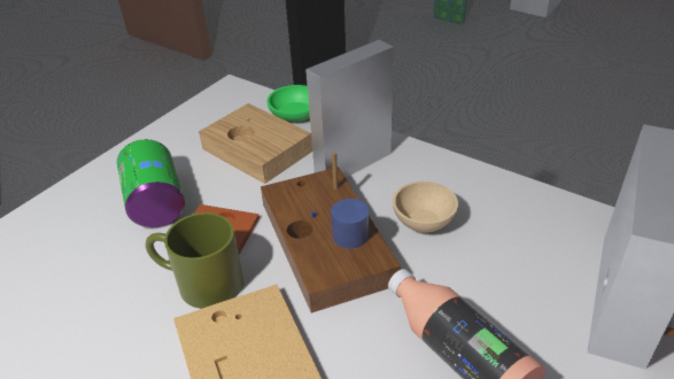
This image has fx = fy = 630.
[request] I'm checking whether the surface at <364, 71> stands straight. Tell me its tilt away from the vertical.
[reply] 0°.
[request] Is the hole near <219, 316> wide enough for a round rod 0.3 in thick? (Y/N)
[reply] Y.
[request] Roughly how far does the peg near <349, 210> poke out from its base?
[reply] 1.6 in.
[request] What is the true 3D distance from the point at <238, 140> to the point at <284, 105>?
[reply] 5.1 in.
